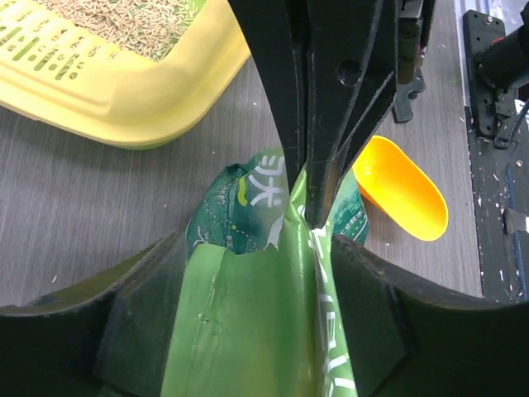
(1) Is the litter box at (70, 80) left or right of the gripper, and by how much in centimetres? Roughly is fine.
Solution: From here, 12 centimetres left.
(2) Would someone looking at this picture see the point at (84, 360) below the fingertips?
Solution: Yes.
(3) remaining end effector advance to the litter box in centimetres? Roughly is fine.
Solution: That'd be 11 centimetres.
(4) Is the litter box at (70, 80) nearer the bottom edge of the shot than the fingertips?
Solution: No.
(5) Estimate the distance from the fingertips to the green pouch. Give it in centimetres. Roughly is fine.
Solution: It measures 4 centimetres.
